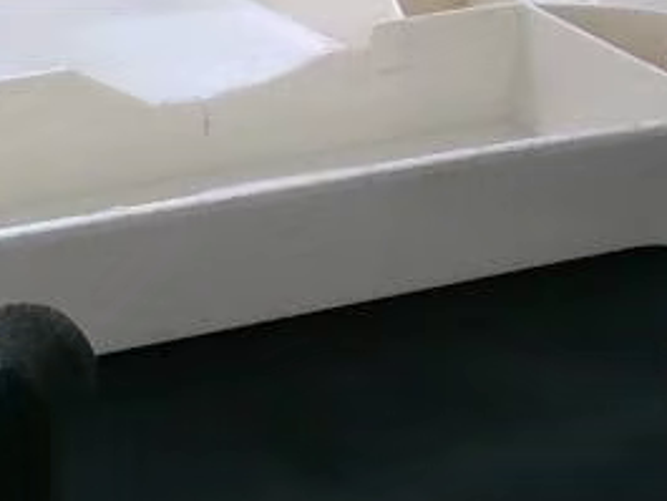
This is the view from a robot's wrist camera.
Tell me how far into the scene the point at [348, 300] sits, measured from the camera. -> Approximately 20.7cm.
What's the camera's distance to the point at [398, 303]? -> Depth: 21.6cm.
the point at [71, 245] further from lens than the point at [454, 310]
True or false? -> false
